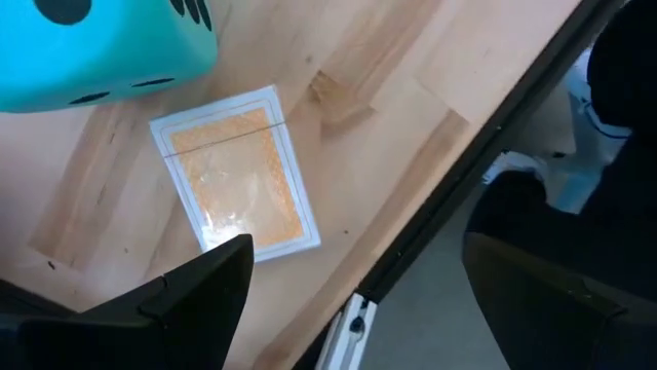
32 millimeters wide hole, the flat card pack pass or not no
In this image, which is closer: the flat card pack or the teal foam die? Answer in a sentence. Pretty sure it's the teal foam die.
